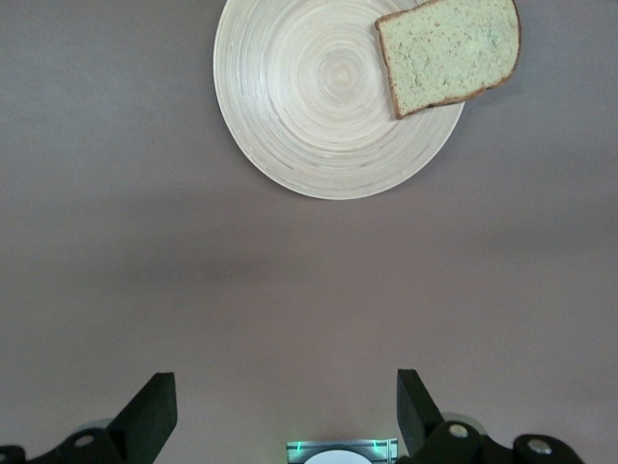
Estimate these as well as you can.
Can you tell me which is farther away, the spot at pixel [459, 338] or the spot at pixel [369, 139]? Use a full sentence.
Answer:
Between the spot at pixel [459, 338] and the spot at pixel [369, 139], the greater distance from the camera belongs to the spot at pixel [459, 338].
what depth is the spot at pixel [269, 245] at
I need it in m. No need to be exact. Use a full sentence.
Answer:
The spot at pixel [269, 245] is at a depth of 0.54 meters.
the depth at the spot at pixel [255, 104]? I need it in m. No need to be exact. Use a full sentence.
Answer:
The camera is separated from the spot at pixel [255, 104] by 0.47 meters.
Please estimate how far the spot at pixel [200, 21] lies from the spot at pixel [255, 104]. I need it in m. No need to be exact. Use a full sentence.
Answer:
The direct distance between the spot at pixel [200, 21] and the spot at pixel [255, 104] works out to 0.12 meters.
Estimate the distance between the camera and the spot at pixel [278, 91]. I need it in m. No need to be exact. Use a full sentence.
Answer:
Relative to the camera, the spot at pixel [278, 91] sits at a depth of 0.47 meters.
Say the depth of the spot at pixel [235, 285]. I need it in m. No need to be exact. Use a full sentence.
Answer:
Along the camera's viewing axis, the spot at pixel [235, 285] is 0.56 meters out.
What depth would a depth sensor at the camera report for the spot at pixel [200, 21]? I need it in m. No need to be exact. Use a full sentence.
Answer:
In camera coordinates, the spot at pixel [200, 21] has a depth of 0.46 meters.
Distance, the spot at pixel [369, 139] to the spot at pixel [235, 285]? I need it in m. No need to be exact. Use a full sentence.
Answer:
Measured in 3D, the distance from the spot at pixel [369, 139] to the spot at pixel [235, 285] is 0.29 meters.
